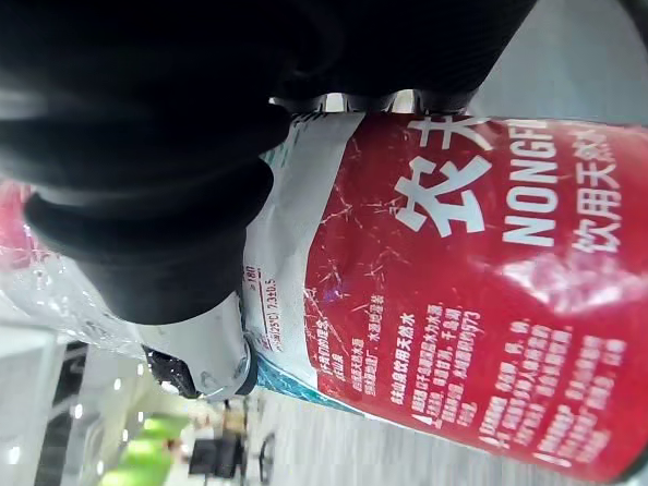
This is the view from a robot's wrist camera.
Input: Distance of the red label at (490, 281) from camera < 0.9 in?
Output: No.
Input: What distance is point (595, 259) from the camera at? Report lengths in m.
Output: 0.052 m.
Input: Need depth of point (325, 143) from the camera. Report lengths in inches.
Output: 2.9 in.
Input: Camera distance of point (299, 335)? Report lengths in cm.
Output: 7.2 cm.
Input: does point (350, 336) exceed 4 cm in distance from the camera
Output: Yes.
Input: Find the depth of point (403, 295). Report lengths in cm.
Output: 6.1 cm.
